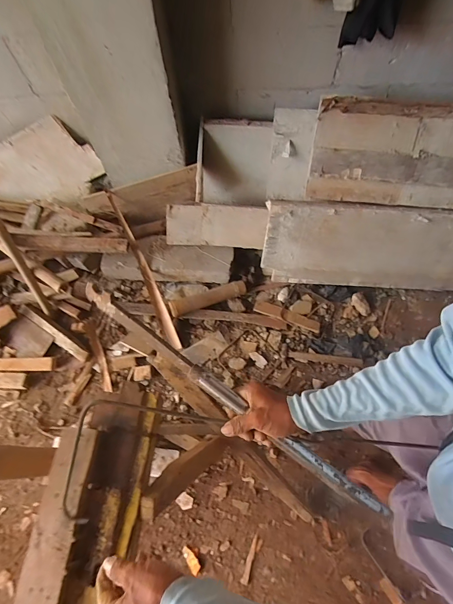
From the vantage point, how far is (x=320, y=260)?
1376mm

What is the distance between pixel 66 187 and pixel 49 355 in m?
0.841

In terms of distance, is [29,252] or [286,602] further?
[29,252]

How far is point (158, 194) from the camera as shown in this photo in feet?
4.878

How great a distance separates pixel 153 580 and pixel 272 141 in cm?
139.4

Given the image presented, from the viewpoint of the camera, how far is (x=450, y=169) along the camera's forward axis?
4.101ft

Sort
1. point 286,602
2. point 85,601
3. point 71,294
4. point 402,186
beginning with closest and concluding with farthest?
point 85,601 → point 286,602 → point 402,186 → point 71,294

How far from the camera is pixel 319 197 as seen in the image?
1.314 metres

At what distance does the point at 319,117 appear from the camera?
119.4 cm

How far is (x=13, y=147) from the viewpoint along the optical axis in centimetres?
146.7

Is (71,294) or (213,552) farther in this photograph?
(71,294)

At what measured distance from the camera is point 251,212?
4.395ft

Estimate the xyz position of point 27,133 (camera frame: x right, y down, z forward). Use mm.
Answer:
(-870, -733, 1437)

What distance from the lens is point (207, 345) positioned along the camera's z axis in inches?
56.05

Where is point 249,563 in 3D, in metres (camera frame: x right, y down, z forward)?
(0.081, 0.907, 1.095)

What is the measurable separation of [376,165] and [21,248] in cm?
149.0

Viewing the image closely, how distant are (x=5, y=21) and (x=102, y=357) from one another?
121.5cm

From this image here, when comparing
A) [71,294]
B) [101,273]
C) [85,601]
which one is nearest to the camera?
[85,601]

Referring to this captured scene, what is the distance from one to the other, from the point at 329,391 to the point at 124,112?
1.202 meters

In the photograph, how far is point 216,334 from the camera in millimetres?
1443

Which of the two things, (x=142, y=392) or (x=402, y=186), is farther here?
(x=402, y=186)

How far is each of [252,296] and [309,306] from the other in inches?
10.61

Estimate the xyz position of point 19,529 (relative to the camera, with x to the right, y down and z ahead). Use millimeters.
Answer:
(-755, 832, 1159)
